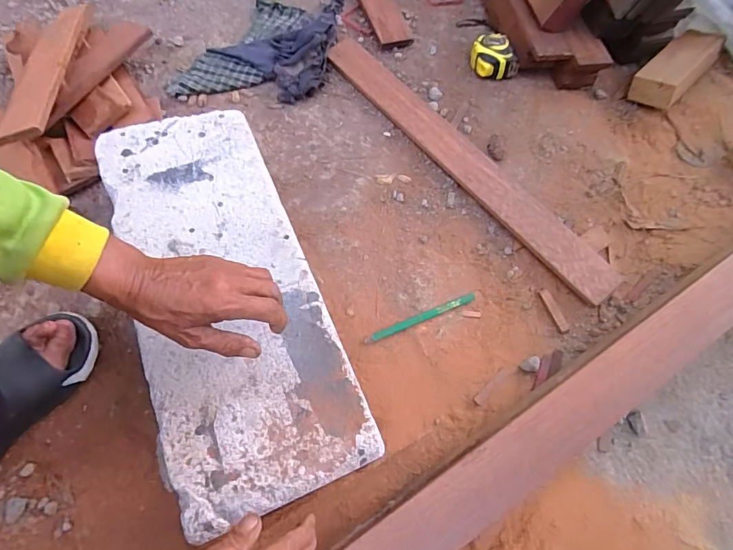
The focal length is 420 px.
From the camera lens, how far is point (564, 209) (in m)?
0.67

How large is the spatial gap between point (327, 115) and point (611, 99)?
0.53 m

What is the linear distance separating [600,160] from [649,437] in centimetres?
43.4

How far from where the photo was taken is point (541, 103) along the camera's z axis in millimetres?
756

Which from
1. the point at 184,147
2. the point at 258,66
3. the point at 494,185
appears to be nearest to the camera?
the point at 184,147

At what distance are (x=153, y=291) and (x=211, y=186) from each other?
9.18 inches

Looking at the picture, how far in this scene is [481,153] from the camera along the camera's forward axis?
2.269 ft

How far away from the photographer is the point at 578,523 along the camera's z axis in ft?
1.57

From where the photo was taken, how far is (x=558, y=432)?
1.526ft

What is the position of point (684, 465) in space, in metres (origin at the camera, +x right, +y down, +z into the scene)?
(0.389, 0.233, 0.519)

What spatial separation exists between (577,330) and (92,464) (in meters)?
0.64

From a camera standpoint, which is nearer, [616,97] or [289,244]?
[289,244]

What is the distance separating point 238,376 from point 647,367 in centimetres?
45.8

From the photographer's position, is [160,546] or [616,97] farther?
[616,97]

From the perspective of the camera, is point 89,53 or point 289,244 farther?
point 89,53

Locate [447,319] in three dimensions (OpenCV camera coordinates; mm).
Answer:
(112, 62, 587)

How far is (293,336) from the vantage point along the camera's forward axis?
1.496ft

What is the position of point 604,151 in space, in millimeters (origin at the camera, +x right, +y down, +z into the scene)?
(401, -208, 717)

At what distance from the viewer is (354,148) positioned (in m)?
0.71

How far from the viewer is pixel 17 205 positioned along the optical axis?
0.938ft

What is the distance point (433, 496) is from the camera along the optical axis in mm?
437

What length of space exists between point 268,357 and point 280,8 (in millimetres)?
692

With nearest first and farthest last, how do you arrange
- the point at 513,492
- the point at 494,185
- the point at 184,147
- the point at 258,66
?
the point at 513,492 < the point at 184,147 < the point at 494,185 < the point at 258,66
